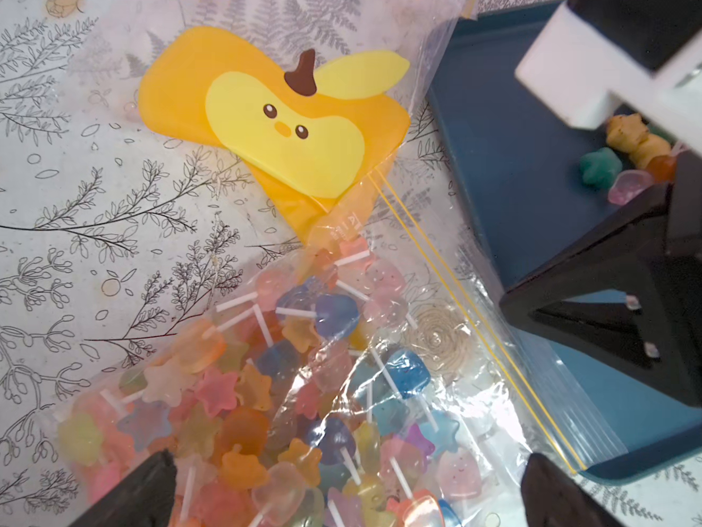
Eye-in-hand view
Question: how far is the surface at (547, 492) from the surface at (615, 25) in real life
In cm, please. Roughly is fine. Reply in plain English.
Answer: I get 10 cm.

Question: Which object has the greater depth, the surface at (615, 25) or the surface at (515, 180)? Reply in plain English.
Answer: The surface at (515, 180), I'd say.

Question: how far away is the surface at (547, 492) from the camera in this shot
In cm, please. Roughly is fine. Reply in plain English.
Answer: Close to 8 cm.

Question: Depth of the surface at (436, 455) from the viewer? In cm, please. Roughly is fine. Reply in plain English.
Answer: Depth: 18 cm.

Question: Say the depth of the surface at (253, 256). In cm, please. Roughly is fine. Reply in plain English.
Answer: Close to 20 cm.

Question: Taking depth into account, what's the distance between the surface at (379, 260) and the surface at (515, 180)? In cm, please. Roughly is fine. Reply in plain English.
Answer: Just about 10 cm.

